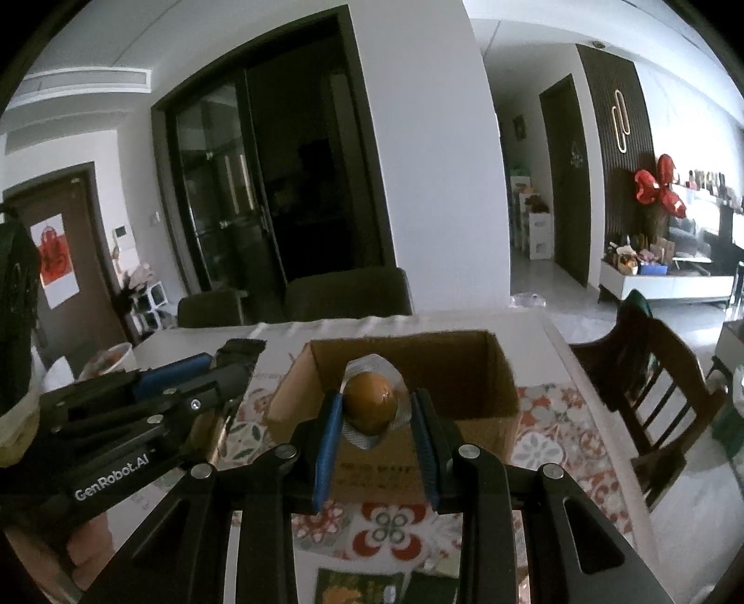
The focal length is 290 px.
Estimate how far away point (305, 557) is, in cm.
23.1
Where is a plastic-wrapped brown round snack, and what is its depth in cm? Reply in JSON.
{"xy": [370, 399], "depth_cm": 11.3}
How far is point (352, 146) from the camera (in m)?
1.341
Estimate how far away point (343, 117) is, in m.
1.281
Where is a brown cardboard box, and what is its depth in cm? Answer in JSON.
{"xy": [463, 370], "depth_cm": 34.7}
